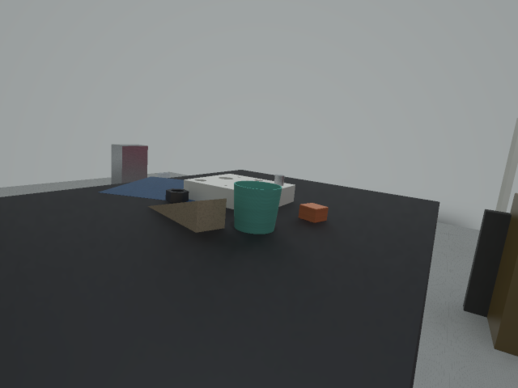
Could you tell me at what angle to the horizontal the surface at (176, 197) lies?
90°
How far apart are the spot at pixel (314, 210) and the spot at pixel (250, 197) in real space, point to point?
154 millimetres
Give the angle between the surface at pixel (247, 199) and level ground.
86°
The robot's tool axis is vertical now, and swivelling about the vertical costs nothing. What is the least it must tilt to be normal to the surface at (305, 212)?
90°
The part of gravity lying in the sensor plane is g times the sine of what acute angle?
79°
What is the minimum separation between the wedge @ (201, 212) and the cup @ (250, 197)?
13 millimetres
